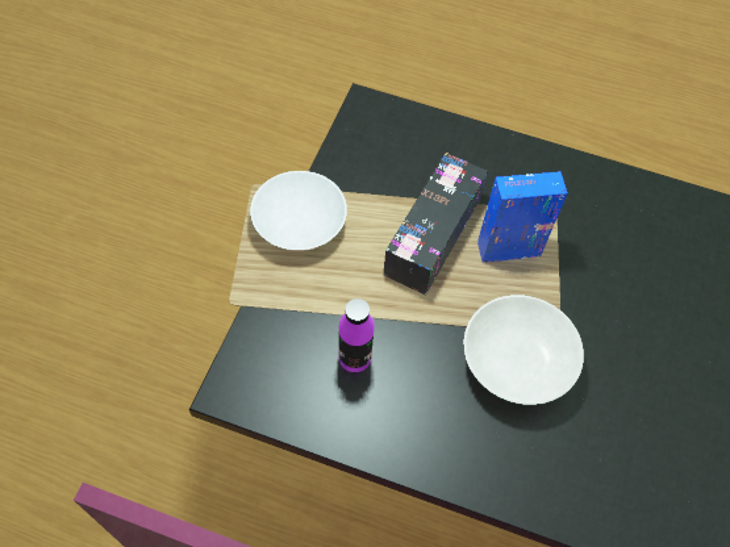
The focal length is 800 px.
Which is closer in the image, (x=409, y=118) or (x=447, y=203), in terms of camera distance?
(x=447, y=203)

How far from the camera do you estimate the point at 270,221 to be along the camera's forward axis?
48.04 inches

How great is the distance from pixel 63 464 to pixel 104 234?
2.195 feet

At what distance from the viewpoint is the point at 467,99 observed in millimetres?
2601

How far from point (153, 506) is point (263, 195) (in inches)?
40.59

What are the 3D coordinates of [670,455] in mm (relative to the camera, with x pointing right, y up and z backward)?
(409, -244, -1064)

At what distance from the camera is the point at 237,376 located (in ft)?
3.616

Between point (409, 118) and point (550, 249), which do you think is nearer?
point (550, 249)

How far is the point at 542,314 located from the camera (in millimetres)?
1132

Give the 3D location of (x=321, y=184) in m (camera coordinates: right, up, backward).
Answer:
(-0.067, 0.136, -1.232)

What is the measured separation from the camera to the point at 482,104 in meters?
2.592

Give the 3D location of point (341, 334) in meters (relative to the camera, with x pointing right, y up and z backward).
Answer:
(-0.031, -0.079, -1.034)

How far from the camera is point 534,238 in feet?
3.822

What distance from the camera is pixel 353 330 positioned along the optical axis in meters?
1.013

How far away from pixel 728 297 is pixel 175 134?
1.780m

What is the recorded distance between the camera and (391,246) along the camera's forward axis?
1130 millimetres

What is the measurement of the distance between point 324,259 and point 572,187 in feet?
1.385

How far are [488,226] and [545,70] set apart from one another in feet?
5.591

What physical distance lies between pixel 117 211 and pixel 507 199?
156.3cm

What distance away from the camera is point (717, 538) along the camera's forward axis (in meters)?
1.011
